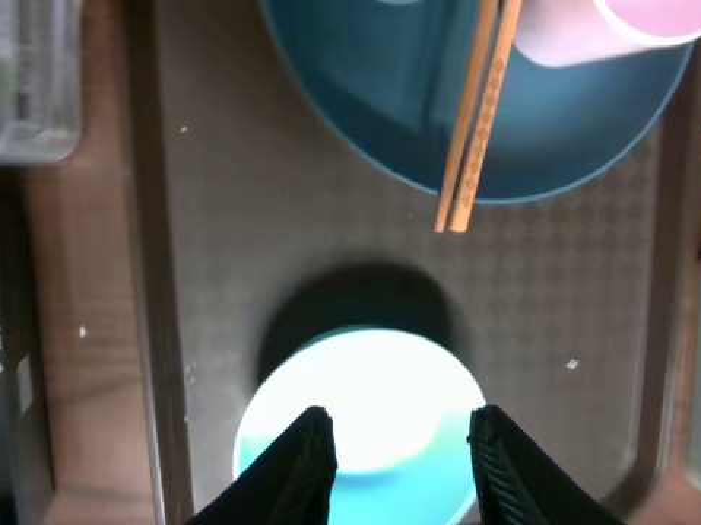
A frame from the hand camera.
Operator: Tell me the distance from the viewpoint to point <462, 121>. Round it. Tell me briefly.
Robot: Depth: 19 cm.
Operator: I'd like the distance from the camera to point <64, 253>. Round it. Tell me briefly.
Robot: Roughly 24 cm from the viewpoint.
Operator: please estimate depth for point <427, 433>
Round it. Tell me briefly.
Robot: About 26 cm from the camera.
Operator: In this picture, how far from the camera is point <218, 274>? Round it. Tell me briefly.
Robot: Roughly 24 cm from the viewpoint.
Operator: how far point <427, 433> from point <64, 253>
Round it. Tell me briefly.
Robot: The distance is about 21 cm.
